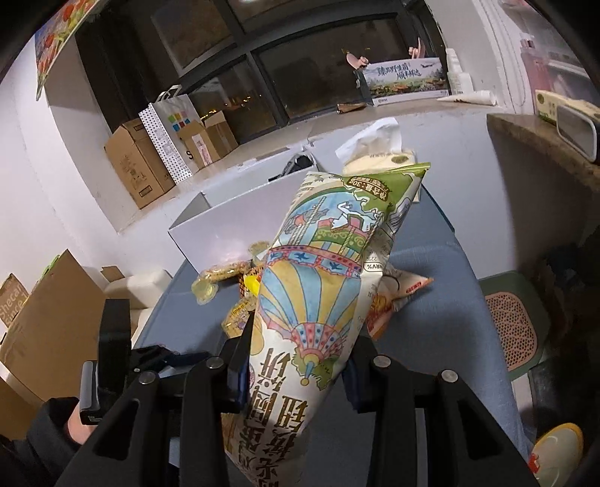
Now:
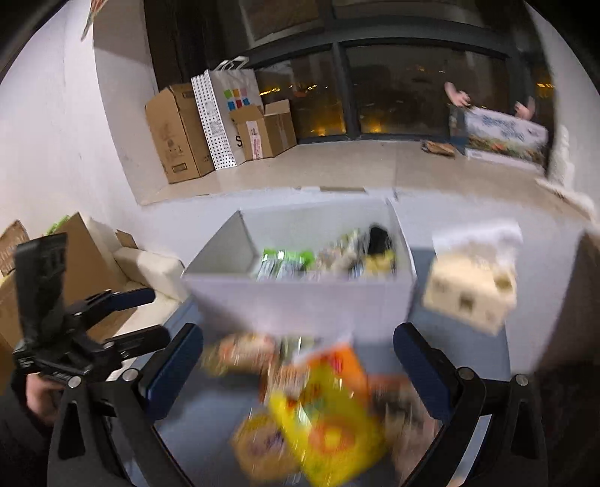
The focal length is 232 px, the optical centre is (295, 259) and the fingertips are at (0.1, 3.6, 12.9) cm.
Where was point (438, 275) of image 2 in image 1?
[347, 173]
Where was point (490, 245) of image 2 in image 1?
[377, 138]
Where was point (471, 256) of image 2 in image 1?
[370, 154]
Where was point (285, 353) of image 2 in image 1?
[254, 261]
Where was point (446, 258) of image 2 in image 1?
[351, 161]
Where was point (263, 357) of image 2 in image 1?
[236, 263]
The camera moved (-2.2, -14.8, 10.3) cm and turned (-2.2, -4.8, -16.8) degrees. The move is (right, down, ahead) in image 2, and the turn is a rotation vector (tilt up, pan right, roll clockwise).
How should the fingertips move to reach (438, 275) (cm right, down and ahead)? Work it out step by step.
In image 1: (347, 173)
Lens distortion: too large to triangulate
Depth by eye ≈ 25.9 cm
Right of the camera ≈ 18.5 cm
Down from the camera ≈ 2.2 cm
Offset = (right, down, depth) - fingertips = (18.5, 2.2, 25.9) - (0.1, 3.6, 12.9) = (18.4, -1.4, 13.0) cm
If I closed now, would that point be between the fingertips? no
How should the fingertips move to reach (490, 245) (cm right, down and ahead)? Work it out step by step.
In image 1: (377, 138)
Lens distortion: too large to triangulate
Depth by eye ≈ 21.0 cm
Right of the camera ≈ 24.1 cm
Down from the camera ≈ -1.7 cm
Offset = (right, down, depth) - fingertips = (24.1, -1.7, 21.0) - (0.1, 3.6, 12.9) = (24.0, -5.3, 8.1) cm
If I closed now, would that point be between the fingertips? no
